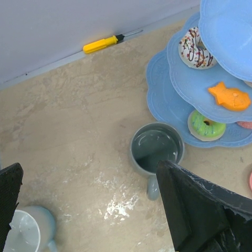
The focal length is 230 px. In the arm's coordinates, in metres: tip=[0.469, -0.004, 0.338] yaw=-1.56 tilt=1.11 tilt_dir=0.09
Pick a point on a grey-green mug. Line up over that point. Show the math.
Grey-green mug: pixel (155, 149)
Going straight down, the gripper lands at: (125, 183)
Error right in the picture: about 0.063 m
Error up in the picture: about 0.063 m
Picture right, in the arm's axes = (cos(yaw), sin(yaw)) = (cos(-1.56), sin(-1.56)) = (0.011, -1.000)
Picture up, in the arm's axes = (-sin(yaw), cos(yaw)) = (1.000, 0.011)
Move = error right * picture right + error up * picture up = 0.063 * (0.011, -1.000) + 0.063 * (1.000, 0.011) = (0.064, -0.062) m
Goal = tip + move = (0.469, -0.004) + (0.064, -0.062) = (0.533, -0.066) m
Length of the move = sqrt(0.064^2 + (-0.062)^2) = 0.089 m
Lined up to begin with (within 0.02 m)? 0.089 >= 0.02, so no
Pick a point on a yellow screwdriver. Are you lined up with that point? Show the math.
Yellow screwdriver: pixel (104, 44)
Going straight down, the gripper lands at: (125, 183)
Error right in the picture: about -0.040 m
Error up in the picture: about 0.315 m
Picture right, in the arm's axes = (cos(yaw), sin(yaw)) = (cos(-1.56), sin(-1.56)) = (0.011, -1.000)
Picture up, in the arm's axes = (-sin(yaw), cos(yaw)) = (1.000, 0.011)
Move = error right * picture right + error up * picture up = -0.040 * (0.011, -1.000) + 0.315 * (1.000, 0.011) = (0.315, 0.043) m
Goal = tip + move = (0.469, -0.004) + (0.315, 0.043) = (0.784, 0.039) m
Length of the move = sqrt(0.315^2 + 0.043^2) = 0.318 m
Lined up (within 0.02 m)? 0.318 >= 0.02, so no
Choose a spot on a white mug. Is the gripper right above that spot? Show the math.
White mug: pixel (27, 231)
Going straight down, the gripper lands at: (125, 183)
Error right in the picture: about -0.198 m
Error up in the picture: about -0.096 m
Picture right, in the arm's axes = (cos(yaw), sin(yaw)) = (cos(-1.56), sin(-1.56)) = (0.011, -1.000)
Picture up, in the arm's axes = (-sin(yaw), cos(yaw)) = (1.000, 0.011)
Move = error right * picture right + error up * picture up = -0.198 * (0.011, -1.000) + (-0.096) * (1.000, 0.011) = (-0.098, 0.197) m
Goal = tip + move = (0.469, -0.004) + (-0.098, 0.197) = (0.371, 0.193) m
Length of the move = sqrt((-0.098)^2 + 0.197^2) = 0.220 m
Lined up (within 0.02 m)? 0.220 >= 0.02, so no
